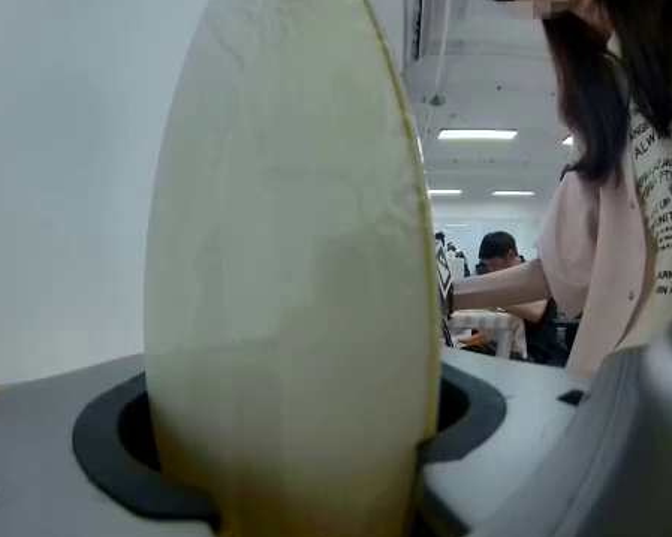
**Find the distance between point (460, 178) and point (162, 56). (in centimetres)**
Straight line: 543.0 cm.

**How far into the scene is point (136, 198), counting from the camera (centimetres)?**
Roughly 31.4 cm from the viewpoint.

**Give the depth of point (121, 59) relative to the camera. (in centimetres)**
18.5 cm or so.

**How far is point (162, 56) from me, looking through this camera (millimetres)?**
It's about 258 mm away.

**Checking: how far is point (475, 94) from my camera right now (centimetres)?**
It's about 240.5 cm away.

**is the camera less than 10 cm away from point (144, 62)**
no

